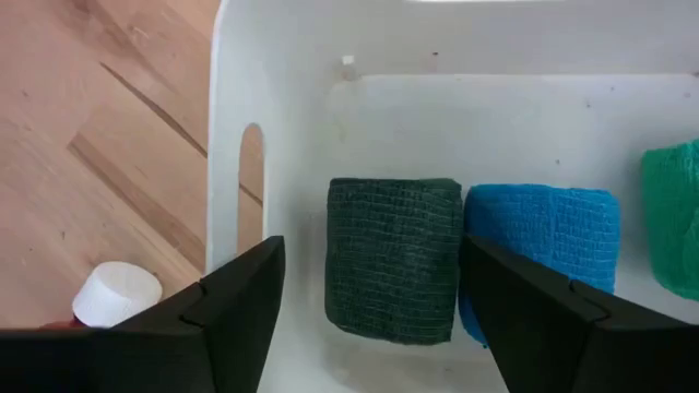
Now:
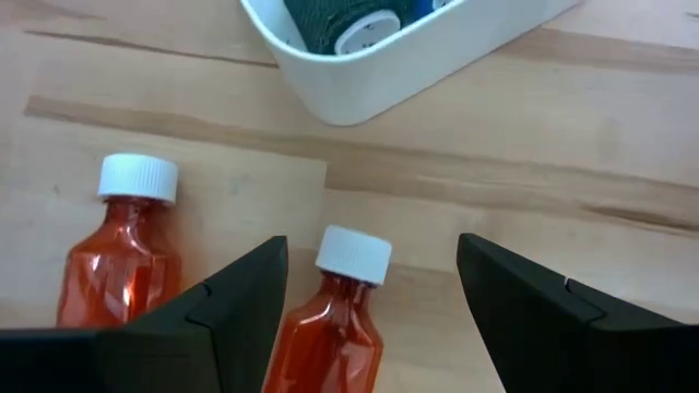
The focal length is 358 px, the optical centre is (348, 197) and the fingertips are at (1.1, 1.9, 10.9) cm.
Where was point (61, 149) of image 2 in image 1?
[80, 198]
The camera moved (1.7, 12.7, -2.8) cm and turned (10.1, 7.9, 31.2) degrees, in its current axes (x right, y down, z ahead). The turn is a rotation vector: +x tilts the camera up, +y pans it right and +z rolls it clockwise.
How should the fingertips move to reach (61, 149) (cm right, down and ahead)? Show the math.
Match in image 1: (80, 198)
Lens distortion: small
Corrected for the turn = (80, 198) rotated by (-10.1, -7.9, -31.2) degrees = (44, 444)
Shift in y = 444 - 149 = 295 px
Pixels from centre = 444 - 197 = 247 px
Depth = (focal length × move down - pixels from centre × move ahead) / shift = (358 × 12.7 - 247 × (-2.8)) / 295 = (4546.6 - (-691.6)) / 295 = 5238.2 / 295 = 17.8 cm
Right of the camera ≈ -14.5 cm
Down from the camera ≈ -2.4 cm
From the fingertips = (right, down, depth) - fingertips = (-14.5, -2.4, 17.8) - (1.1, 1.9, 10.9) = (-15.6, -4.3, 6.9) cm
Between the fingers? no
